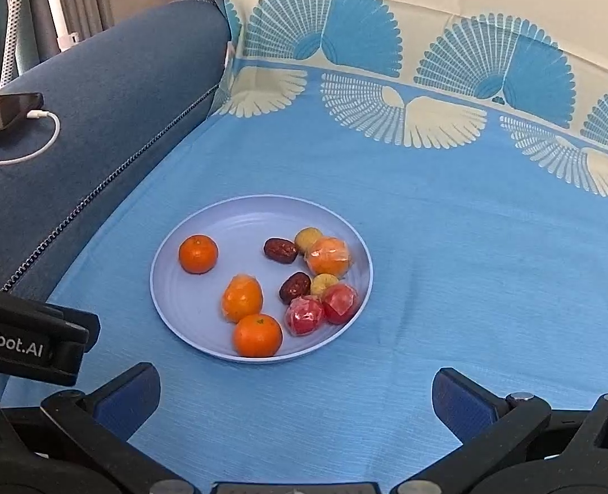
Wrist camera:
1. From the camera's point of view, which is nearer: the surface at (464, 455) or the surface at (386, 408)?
The surface at (464, 455)
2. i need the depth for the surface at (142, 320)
351 millimetres
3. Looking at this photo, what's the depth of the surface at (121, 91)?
452 millimetres
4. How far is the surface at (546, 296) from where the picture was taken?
376 millimetres
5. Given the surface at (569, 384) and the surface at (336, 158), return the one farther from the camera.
The surface at (336, 158)
